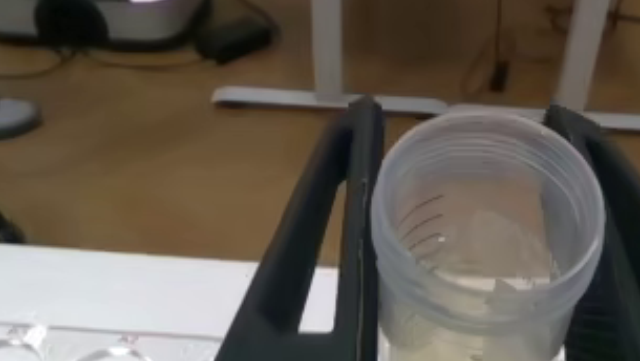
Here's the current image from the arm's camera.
1. So how far away from us is the spot at pixel (502, 11) in this picture (feet)? Reply in plain English.
The depth is 7.1 feet.
2. Straight-line distance, the spot at pixel (116, 217) to the spot at pixel (502, 11) (feet)? Reply in plain English.
4.5 feet
3. Work out how far the spot at pixel (622, 112) is from the camera's viewpoint. (in feet) Reply in plain English.
The depth is 5.5 feet.
4. Is the spot at pixel (284, 105) less than 10 feet out from the lens? Answer yes or no.
Yes.
5. Given the spot at pixel (116, 217) and the spot at pixel (101, 93), return the one farther from the camera. Reply in plain English.
The spot at pixel (101, 93) sits farther back.
6. Looking at this photo, what's the depth of the spot at pixel (36, 154) (feet)? Reply in plain English.
The depth is 5.3 feet.
7. What's the 3D distance the spot at pixel (622, 112) to the spot at pixel (101, 93) (feet)? Reply in plain English.
About 4.4 feet, straight-line.
8. What depth does the camera see the spot at pixel (275, 164) at (feet)? Reply in plain English.
Around 5.2 feet.
